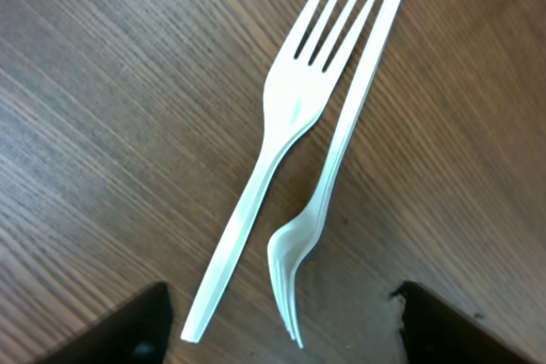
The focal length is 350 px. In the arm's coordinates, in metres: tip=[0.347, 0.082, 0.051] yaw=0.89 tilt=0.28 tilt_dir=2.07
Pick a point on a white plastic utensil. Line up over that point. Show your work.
White plastic utensil: at (294, 239)
Where the gripper would land: (272, 222)
Gap right in the picture ≈ 0.010 m
Gap up in the picture ≈ -0.007 m
Picture right, in the arm's axes = (cos(yaw), sin(yaw)) = (cos(0.89), sin(0.89)) = (0.629, 0.777)
Picture up, in the arm's axes = (-sin(yaw), cos(yaw)) = (-0.777, 0.629)
Move = gap right × picture right + gap up × picture up = 0.010 × (0.629, 0.777) + (-0.007) × (-0.777, 0.629) = (0.012, 0.003) m
New position = tip + move = (0.347, 0.082) + (0.012, 0.003) = (0.359, 0.085) m
Length of the move = √(0.012² + 0.003²) = 0.012 m
Lined up to begin with (within 0.02 m)? 0.012 < 0.02, so yes
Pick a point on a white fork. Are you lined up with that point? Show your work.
White fork: at (300, 82)
Where the gripper would land: (272, 222)
Gap right in the picture ≈ 0.011 m
Gap up in the picture ≈ 0.061 m
Picture right, in the arm's axes = (cos(yaw), sin(yaw)) = (cos(0.89), sin(0.89)) = (0.629, 0.777)
Picture up, in the arm's axes = (-sin(yaw), cos(yaw)) = (-0.777, 0.629)
Move = gap right × picture right + gap up × picture up = 0.011 × (0.629, 0.777) + 0.061 × (-0.777, 0.629) = (-0.040, 0.047) m
New position = tip + move = (0.347, 0.082) + (-0.040, 0.047) = (0.307, 0.129) m
Length of the move = √((-0.040)² + 0.047²) = 0.062 m
Lined up (within 0.02 m)? 0.062 ≥ 0.02, so no
